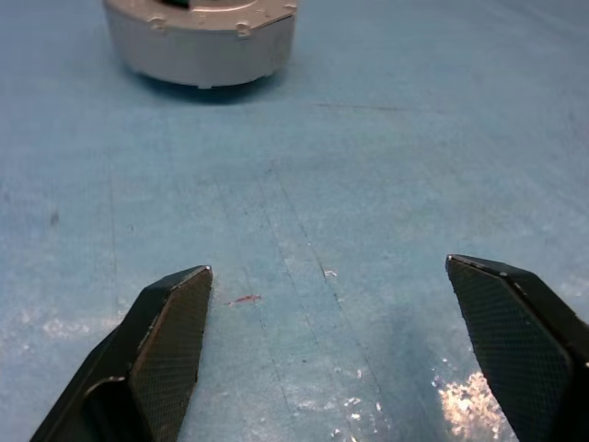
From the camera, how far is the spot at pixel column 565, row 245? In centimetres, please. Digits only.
15.4
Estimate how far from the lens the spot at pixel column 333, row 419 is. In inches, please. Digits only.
3.9
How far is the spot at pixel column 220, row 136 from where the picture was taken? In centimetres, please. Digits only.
17.1
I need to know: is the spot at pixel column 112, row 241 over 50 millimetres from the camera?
yes
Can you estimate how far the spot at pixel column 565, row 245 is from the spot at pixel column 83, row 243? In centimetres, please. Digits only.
19.1
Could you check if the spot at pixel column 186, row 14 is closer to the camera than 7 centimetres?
no
